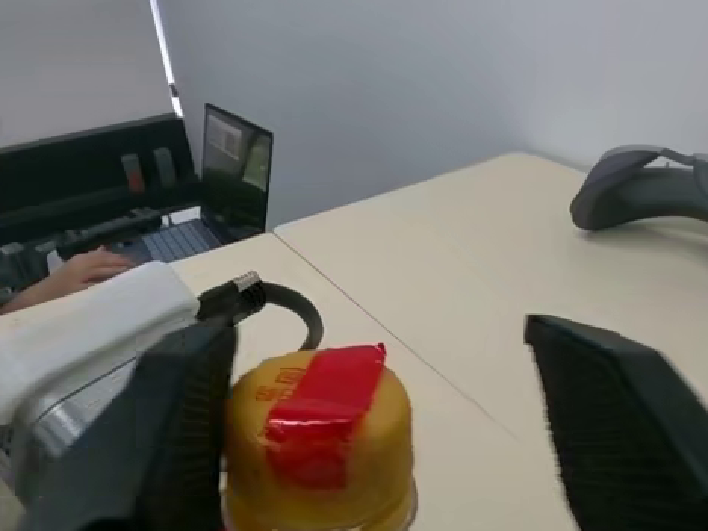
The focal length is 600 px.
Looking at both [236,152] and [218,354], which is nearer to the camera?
[218,354]

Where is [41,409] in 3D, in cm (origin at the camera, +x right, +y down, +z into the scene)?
(-5.6, 2.6, 10.4)

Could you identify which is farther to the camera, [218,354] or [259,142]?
[259,142]

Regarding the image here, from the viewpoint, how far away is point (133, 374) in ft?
0.243

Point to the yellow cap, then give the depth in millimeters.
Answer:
(315, 460), 78 millimeters

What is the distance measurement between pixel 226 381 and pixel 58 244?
40.86 inches

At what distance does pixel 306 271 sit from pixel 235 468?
51.1 cm

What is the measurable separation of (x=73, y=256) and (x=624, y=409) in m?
1.056

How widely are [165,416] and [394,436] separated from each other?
0.106 ft

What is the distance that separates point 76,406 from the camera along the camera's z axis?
105 mm

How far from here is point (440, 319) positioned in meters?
0.493

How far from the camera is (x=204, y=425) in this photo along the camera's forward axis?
79mm

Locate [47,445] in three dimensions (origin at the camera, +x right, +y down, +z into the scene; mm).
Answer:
(-55, 32, 103)

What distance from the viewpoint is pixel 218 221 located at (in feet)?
3.217

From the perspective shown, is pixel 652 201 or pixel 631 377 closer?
pixel 631 377

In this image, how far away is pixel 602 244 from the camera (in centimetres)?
56.3

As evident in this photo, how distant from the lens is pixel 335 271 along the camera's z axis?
58.7 centimetres

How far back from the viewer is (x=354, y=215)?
0.695 meters
